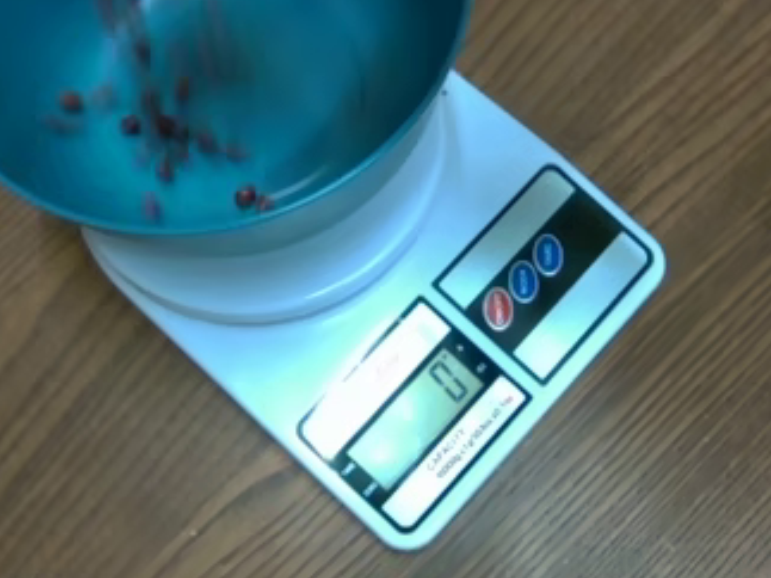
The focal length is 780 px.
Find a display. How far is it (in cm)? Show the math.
Position in the image: (442, 390)
Edges: (368, 471), (464, 365)
Size in pixels = √((464 - 368)² + (471 - 365)²) = 143 px
Real size ≈ 5.1 cm
Distance = focal length · real size / size in pixels = 780 · 5.1 / 143 = 27.8 cm
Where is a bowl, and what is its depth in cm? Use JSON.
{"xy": [292, 51], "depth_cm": 29.0}
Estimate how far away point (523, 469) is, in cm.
29.1
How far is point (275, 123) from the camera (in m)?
0.283
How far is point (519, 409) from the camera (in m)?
0.281
